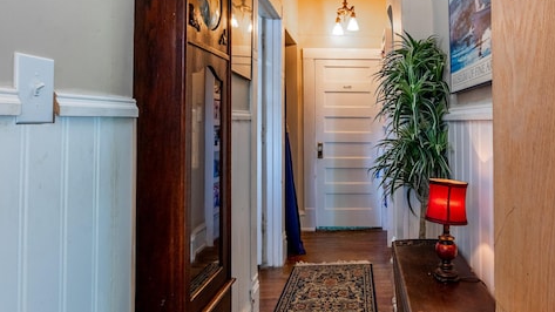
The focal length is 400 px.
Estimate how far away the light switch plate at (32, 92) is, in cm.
82.2
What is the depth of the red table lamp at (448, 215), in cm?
154.6
